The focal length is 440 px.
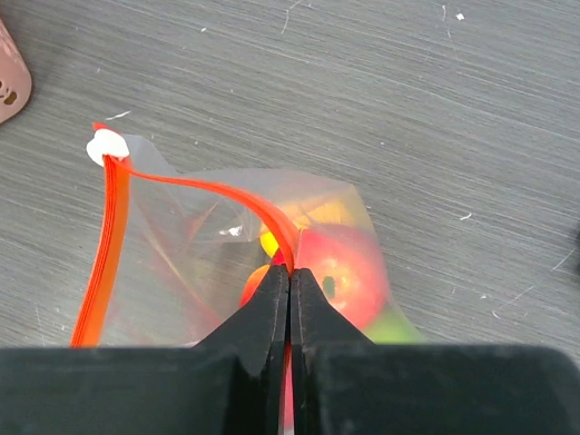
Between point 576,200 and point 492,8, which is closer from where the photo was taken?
point 576,200

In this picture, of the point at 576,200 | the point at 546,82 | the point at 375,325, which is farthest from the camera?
the point at 546,82

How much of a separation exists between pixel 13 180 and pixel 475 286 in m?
0.44

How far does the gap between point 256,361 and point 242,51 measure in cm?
41.7

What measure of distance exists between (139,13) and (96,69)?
0.246 ft

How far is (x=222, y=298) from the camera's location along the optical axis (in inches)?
14.89

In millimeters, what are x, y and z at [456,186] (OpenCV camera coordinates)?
(154, -29, 401)

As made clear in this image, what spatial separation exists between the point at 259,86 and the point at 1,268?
0.957 ft

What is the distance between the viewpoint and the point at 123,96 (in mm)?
432

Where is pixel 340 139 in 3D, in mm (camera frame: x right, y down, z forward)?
(48, -74, 415)

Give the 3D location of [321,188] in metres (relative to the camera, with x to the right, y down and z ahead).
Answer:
(0.029, -0.026, 0.402)

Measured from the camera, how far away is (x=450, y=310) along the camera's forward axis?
0.37m

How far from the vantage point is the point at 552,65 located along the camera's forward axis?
428 millimetres

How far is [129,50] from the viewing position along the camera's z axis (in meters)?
0.44

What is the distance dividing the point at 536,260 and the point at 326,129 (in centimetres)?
22.3

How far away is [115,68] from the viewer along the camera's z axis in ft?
1.44

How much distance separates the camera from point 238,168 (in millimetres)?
410

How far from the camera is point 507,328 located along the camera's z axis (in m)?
0.37

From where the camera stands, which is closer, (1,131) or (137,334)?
(137,334)

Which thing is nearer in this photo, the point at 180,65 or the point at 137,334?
the point at 137,334

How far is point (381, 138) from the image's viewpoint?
1.359 feet

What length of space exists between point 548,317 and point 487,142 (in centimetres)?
16.6

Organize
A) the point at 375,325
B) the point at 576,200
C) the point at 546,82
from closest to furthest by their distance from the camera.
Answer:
the point at 375,325, the point at 576,200, the point at 546,82
